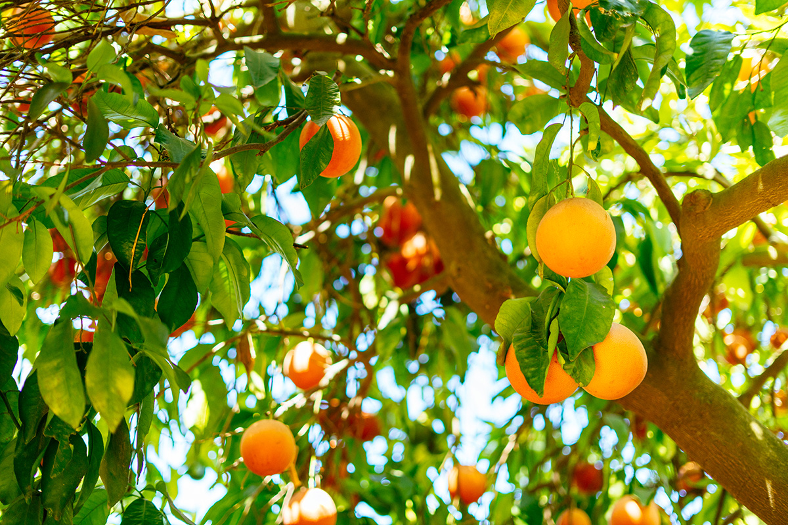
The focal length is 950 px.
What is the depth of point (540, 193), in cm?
98.0
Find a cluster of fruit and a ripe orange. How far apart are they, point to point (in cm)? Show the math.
Cluster of fruit: at (582, 257), depth: about 90.4 cm
Ripe orange: at (576, 237), depth: about 89.7 cm
Gap across the image: about 2.0 cm
Depth gap = 90.4 - 89.7 = 0.7 cm
Total distance = sqrt(gap across the image^2 + depth gap^2) = sqrt(2.0^2 + 0.7^2) = 2.1 cm
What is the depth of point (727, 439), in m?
1.107
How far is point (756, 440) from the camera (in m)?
1.101
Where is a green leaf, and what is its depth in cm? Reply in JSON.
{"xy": [62, 375], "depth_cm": 77.2}
